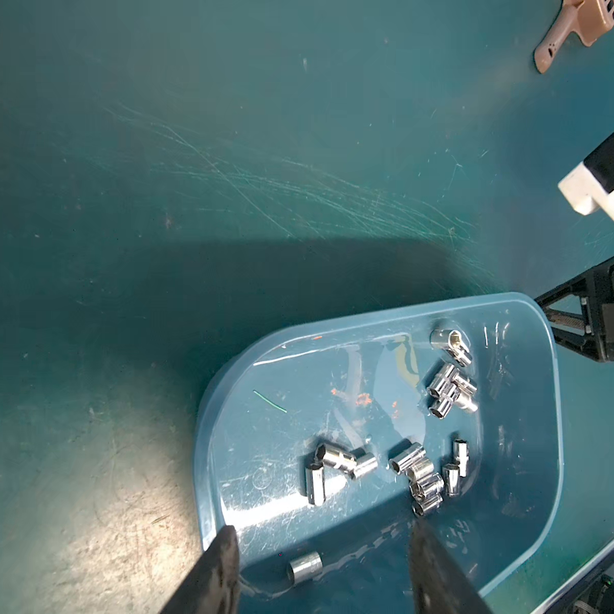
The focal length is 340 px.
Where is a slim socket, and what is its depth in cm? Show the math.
Pixel: (315, 469)
Opposite edges: (314, 462), (316, 505)
Apparent span = √((316 − 314)² + (505 − 462)²) = 43 px
Real span ≈ 2.5 cm
Distance from the camera = focal length × real span ÷ apparent span = 340 × 2.5 ÷ 43 = 19.8 cm
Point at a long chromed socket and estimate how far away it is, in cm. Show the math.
Pixel: (414, 453)
Opposite edges: (392, 469), (422, 447)
Apparent span = √((422 − 392)² + (469 − 447)²) = 37 px
Real span ≈ 2.8 cm
Distance from the camera = focal length × real span ÷ apparent span = 340 × 2.8 ÷ 37 = 25.7 cm
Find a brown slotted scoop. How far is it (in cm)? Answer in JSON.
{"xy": [588, 26], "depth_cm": 36.3}
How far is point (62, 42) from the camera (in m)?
0.151
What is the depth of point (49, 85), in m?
0.149
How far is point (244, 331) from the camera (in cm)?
19.3
